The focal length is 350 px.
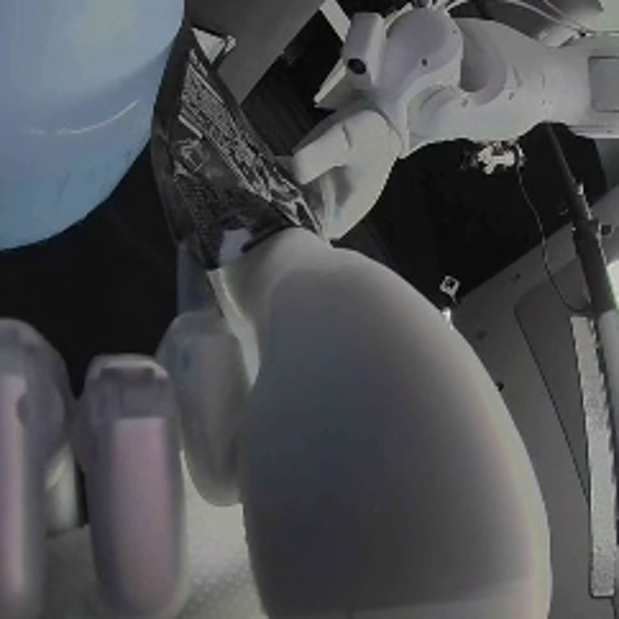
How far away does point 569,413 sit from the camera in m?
1.498

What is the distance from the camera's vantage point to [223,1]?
0.380 meters

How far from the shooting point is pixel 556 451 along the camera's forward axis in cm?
141.7

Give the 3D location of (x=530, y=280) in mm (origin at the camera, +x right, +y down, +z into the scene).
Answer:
(1810, -199, 2514)

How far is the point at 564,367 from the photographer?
1.719 meters

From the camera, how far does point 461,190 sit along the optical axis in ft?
9.460

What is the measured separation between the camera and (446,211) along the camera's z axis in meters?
2.963

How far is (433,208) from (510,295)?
2.987 feet

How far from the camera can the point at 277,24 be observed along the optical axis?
1.742ft

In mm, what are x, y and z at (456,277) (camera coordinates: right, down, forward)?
(1370, -241, 3063)

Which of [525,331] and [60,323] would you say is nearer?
[60,323]

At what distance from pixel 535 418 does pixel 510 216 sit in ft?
5.628

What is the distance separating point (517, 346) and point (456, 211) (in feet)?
3.973

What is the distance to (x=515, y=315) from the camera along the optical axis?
2370 millimetres

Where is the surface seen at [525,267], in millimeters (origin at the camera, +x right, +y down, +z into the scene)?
(1871, -297, 2672)

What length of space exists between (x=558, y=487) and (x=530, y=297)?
55.27 inches

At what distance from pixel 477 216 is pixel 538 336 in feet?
3.855

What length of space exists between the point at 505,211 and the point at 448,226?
0.536 metres

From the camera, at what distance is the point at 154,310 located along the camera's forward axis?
82.5 centimetres
